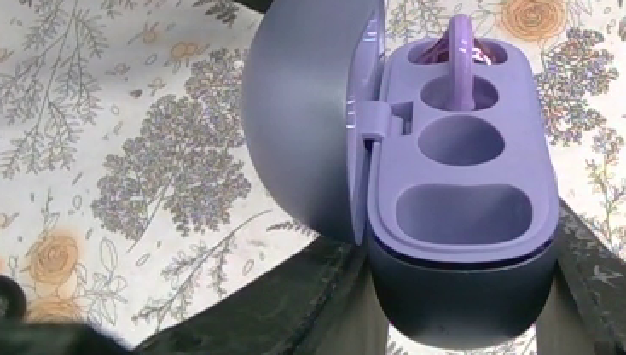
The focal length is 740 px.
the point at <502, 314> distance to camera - 10.6 centimeters
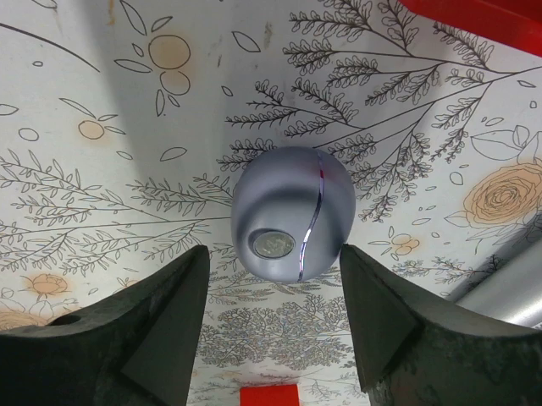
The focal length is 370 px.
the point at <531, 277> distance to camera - 17.7 centimeters
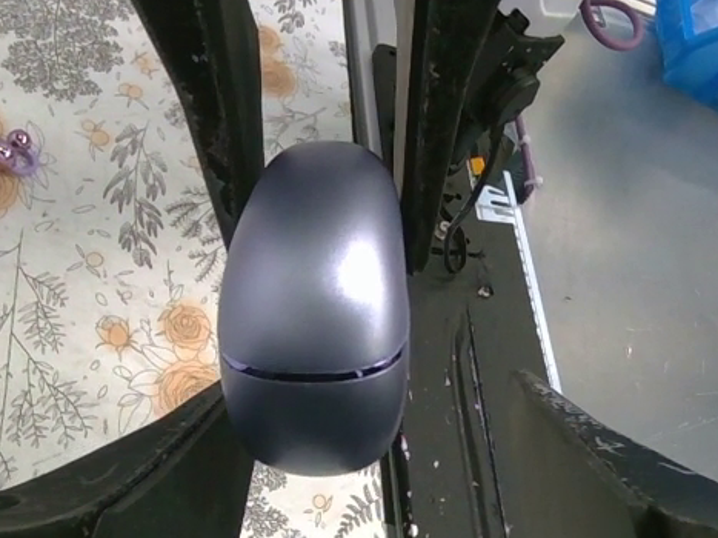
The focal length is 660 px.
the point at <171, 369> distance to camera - 37.0 centimeters
